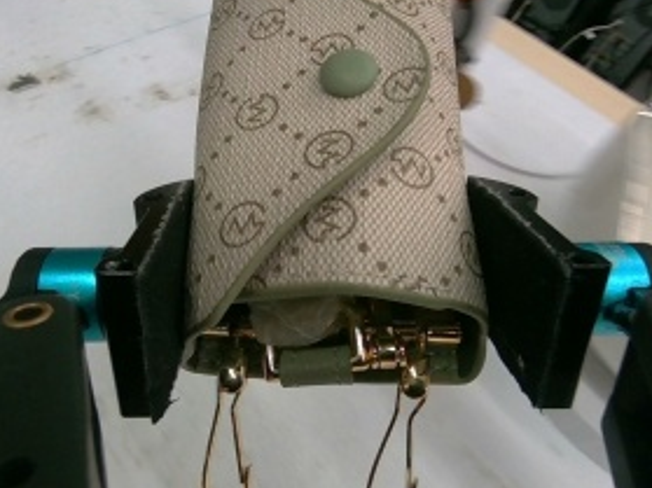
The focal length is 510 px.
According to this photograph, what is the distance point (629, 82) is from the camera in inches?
62.50

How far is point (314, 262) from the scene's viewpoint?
0.09 metres

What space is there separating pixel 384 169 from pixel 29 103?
0.24 meters

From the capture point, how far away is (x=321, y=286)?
84mm

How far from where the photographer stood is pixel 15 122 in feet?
0.80

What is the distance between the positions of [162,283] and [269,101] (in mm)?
41

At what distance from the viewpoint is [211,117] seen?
10.1 cm

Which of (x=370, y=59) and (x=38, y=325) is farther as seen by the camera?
(x=370, y=59)

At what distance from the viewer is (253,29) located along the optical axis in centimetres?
10.7

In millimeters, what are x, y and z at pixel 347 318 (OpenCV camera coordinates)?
(4, 14, 93)

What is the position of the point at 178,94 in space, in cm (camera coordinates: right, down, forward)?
(-8.3, -8.4, 27.8)

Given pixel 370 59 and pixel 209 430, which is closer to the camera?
pixel 370 59

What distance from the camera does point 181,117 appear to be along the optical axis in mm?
268

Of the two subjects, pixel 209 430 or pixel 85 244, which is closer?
pixel 209 430

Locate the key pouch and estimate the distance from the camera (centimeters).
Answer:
(333, 176), 8.9 centimeters

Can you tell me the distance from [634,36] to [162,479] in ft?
5.48

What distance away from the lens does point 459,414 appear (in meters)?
0.20

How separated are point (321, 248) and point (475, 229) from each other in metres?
0.03
